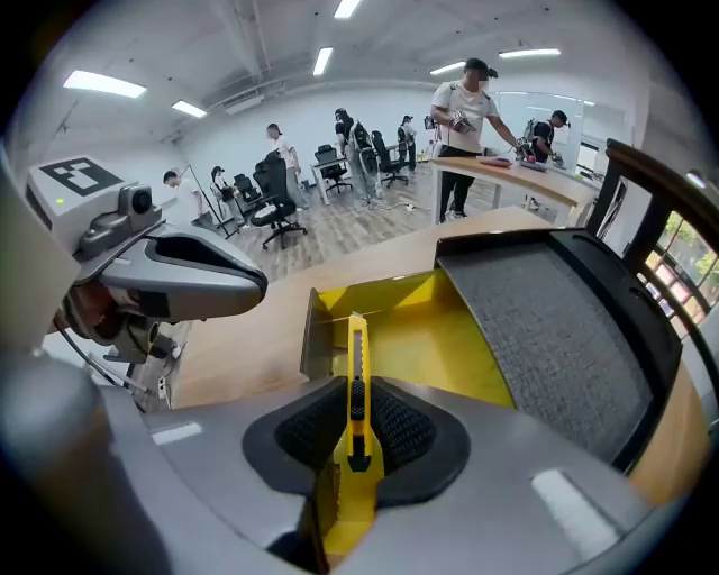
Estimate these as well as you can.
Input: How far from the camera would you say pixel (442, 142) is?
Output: 1.14 meters
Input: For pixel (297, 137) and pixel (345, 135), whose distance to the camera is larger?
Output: pixel (297, 137)
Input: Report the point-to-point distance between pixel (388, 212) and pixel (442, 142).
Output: 1.23 meters
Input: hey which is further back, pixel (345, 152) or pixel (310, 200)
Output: pixel (310, 200)
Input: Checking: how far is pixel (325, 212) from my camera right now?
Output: 2.80 meters
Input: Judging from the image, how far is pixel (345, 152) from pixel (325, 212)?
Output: 1.07 meters
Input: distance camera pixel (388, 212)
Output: 2.31 meters
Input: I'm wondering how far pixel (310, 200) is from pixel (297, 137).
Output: 2.05 meters
